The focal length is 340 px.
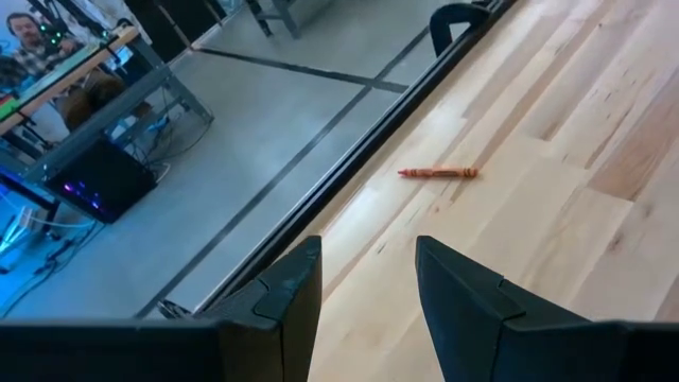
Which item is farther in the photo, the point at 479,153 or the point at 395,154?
the point at 395,154

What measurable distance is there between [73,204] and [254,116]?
1401mm

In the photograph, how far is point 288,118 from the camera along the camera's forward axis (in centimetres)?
247.0

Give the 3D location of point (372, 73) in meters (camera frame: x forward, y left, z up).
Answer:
(2.355, -0.214, 0.824)

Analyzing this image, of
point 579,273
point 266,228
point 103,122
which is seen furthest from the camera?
point 103,122

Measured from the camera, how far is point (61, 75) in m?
2.215

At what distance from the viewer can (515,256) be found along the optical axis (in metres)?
0.305

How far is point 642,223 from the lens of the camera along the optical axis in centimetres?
27.8

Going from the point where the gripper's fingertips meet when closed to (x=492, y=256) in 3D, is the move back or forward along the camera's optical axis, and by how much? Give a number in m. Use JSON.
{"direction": "forward", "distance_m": 0.204}

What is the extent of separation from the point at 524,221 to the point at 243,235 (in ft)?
5.643

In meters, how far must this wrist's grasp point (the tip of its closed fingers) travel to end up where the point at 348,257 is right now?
0.275

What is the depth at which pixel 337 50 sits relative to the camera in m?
2.818

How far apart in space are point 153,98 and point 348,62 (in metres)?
1.735

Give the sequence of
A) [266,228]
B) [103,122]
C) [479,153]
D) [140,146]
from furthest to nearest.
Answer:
1. [140,146]
2. [103,122]
3. [266,228]
4. [479,153]

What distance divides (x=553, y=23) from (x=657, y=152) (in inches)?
10.62

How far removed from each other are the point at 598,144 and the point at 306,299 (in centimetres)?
38.0

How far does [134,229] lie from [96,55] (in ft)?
3.873

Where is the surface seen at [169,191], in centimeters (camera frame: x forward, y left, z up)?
(250.9, 126.4, 1.8)

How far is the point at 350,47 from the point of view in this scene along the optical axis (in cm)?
275.6

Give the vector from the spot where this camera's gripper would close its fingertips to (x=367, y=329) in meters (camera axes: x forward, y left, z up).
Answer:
(0.209, -0.014, -0.107)

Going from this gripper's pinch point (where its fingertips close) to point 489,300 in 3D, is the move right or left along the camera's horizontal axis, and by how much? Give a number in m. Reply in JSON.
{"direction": "right", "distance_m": 0.018}

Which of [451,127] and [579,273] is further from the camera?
[451,127]

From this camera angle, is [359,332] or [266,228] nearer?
[359,332]

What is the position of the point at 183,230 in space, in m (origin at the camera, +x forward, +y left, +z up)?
(2.142, 0.992, -0.230)

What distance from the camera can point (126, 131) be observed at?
8.660 ft

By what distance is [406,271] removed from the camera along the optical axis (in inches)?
13.41

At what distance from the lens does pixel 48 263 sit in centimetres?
252.2
